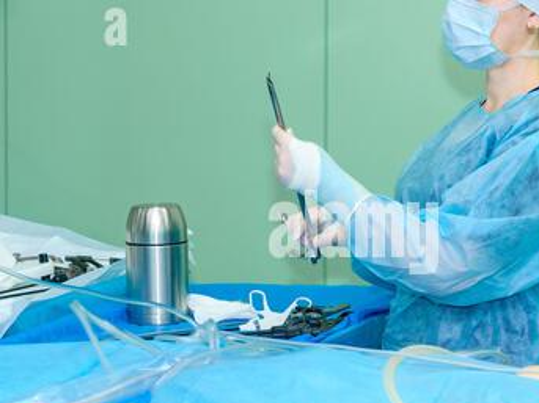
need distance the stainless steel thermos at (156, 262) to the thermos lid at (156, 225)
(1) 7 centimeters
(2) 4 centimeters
1
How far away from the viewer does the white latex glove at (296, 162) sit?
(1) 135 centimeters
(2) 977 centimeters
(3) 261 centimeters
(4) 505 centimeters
3
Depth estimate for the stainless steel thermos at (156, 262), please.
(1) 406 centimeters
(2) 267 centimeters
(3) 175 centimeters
2
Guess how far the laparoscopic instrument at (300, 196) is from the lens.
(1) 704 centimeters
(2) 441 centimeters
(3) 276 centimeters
3
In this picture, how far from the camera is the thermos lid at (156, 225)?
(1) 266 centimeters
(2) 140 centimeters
1
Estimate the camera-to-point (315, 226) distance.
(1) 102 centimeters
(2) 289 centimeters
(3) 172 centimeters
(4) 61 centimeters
2
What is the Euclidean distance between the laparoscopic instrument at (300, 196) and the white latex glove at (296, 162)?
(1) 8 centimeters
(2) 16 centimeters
2
